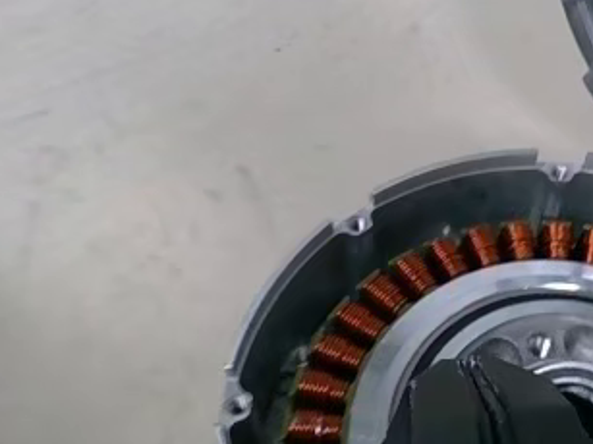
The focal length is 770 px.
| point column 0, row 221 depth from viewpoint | 16 cm. |
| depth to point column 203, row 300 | 15 cm. |
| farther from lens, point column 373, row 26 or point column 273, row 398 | Point column 373, row 26. |
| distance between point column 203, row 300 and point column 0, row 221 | 5 cm. |
